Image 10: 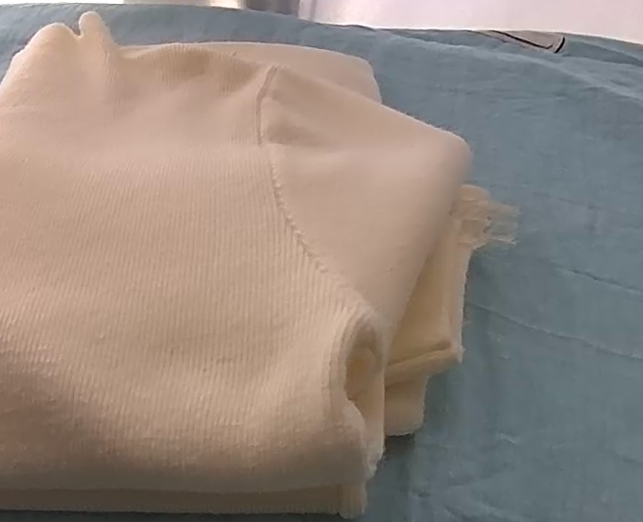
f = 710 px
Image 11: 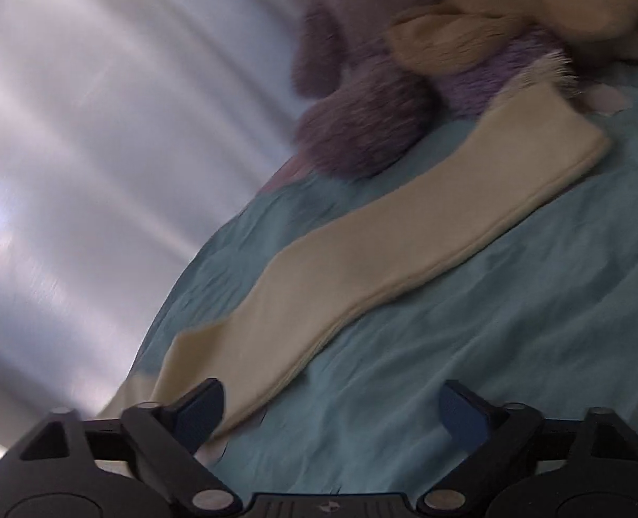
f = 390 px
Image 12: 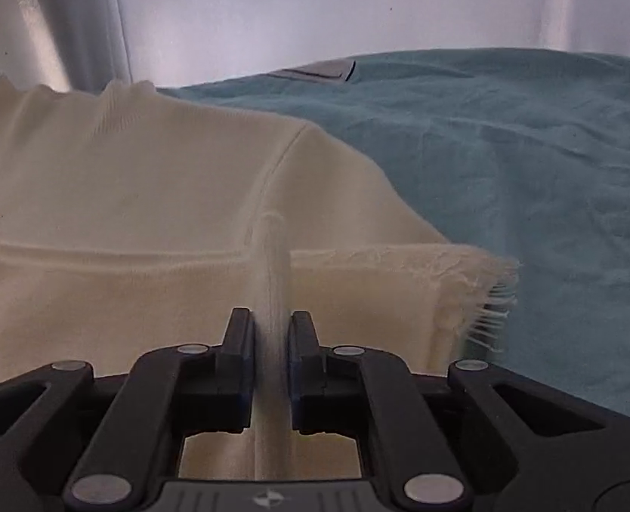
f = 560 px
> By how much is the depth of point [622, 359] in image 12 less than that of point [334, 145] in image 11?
5.2 in.
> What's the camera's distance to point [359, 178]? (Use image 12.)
9.6 in.
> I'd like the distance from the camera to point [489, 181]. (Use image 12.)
9.8 in.
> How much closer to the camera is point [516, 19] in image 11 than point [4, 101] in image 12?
4.4 in.
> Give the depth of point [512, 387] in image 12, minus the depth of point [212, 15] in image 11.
-16.2 in.
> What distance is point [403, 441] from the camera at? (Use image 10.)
9.8 in.
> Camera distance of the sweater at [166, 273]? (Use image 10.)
9.5 in.
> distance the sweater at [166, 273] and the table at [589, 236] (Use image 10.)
7.8 in.
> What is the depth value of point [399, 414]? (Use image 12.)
3.0 in.
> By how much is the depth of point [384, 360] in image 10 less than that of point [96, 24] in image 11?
8.3 in.
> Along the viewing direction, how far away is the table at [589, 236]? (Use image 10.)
12.8 in.
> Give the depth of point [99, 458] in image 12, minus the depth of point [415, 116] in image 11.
-9.9 in.
